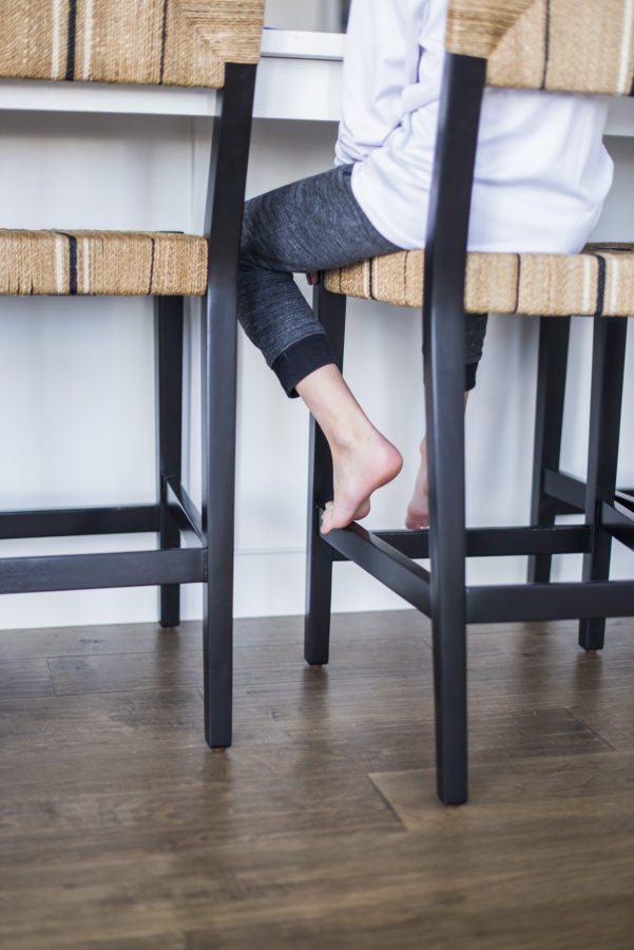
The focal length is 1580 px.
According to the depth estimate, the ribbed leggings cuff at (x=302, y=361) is 1.80 m from the camera.
